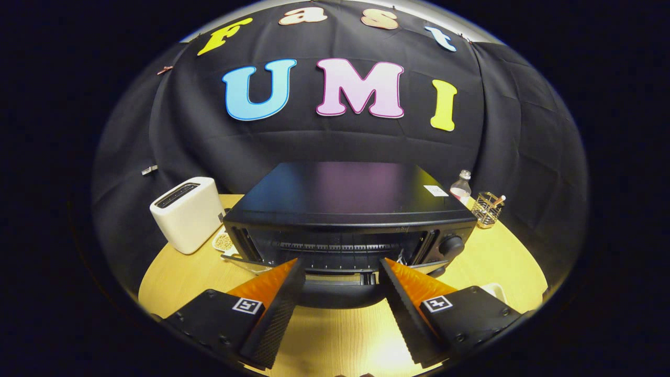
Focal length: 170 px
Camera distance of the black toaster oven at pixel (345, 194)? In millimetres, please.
Somewhere near 228 millimetres.
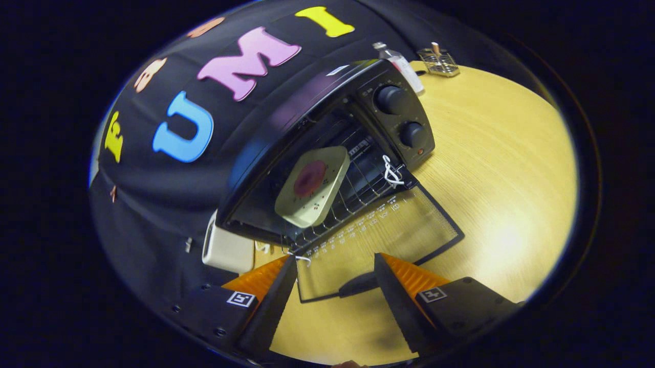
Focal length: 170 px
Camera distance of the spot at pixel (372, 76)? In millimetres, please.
Somewhere near 124 millimetres.
